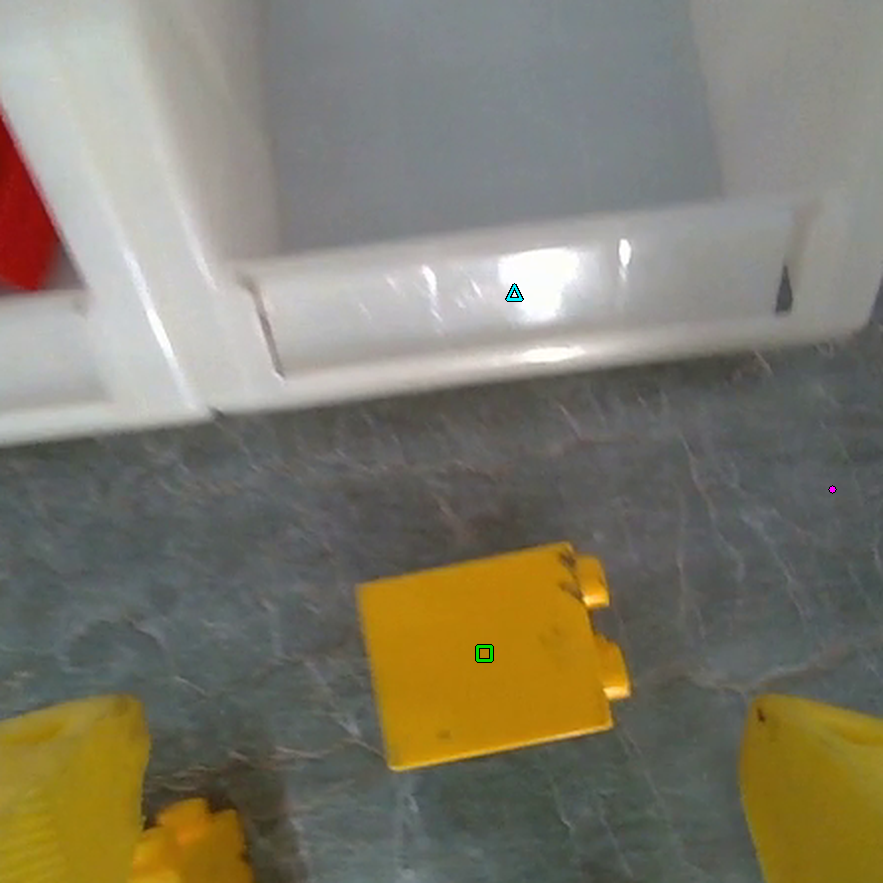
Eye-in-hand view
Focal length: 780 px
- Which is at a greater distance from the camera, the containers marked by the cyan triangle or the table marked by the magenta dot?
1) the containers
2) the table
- 2) the table
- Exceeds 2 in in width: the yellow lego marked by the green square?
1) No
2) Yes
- 1) No
